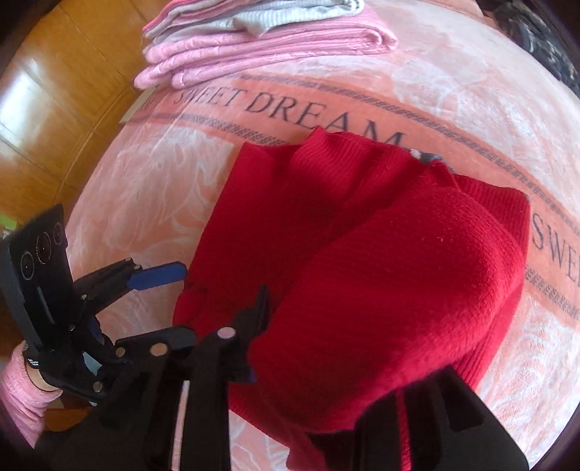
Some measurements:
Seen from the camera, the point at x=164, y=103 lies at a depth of 35 centimeters.
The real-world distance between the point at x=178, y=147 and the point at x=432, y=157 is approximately 32 centimeters.
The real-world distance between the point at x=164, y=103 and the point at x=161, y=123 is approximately 9 centimeters.
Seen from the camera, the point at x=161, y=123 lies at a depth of 32 centimeters.
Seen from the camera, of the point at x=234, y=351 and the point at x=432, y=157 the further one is the point at x=432, y=157.
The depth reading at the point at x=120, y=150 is 36 centimeters.
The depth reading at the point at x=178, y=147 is 27 centimeters.
